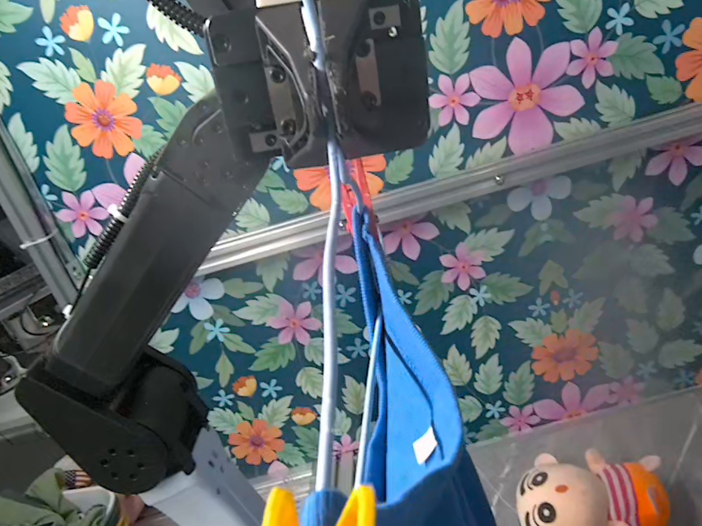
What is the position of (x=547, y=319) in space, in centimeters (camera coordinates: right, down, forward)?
(29.9, 8.0, 80.3)

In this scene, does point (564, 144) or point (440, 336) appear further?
point (440, 336)

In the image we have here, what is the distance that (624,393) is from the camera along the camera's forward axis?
2.785 feet

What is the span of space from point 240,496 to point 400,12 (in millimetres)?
453

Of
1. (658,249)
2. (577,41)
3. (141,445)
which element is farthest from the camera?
(658,249)

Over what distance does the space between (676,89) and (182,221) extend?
61.4 centimetres

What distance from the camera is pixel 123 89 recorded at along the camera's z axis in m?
0.689

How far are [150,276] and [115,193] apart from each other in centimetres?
39.8

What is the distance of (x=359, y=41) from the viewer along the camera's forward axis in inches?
9.17

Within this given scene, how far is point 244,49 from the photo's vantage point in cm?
24.0

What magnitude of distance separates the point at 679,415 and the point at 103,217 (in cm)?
84.0

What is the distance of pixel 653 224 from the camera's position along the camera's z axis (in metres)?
0.734

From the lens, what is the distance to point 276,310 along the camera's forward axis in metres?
0.813

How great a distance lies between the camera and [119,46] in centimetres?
66.9

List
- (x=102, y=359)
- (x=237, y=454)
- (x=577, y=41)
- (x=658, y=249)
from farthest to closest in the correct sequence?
(x=237, y=454) → (x=658, y=249) → (x=577, y=41) → (x=102, y=359)

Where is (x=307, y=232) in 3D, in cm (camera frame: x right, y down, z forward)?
(-5.3, -3.8, 73.0)

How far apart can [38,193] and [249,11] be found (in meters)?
0.625

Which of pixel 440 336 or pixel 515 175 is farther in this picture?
pixel 440 336

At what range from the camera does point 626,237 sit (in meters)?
0.743

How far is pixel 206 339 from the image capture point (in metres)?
0.837

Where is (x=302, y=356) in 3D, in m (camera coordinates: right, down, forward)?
(-0.069, 0.134, 0.846)

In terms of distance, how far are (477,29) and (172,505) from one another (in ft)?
1.884

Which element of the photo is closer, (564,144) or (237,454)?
(564,144)
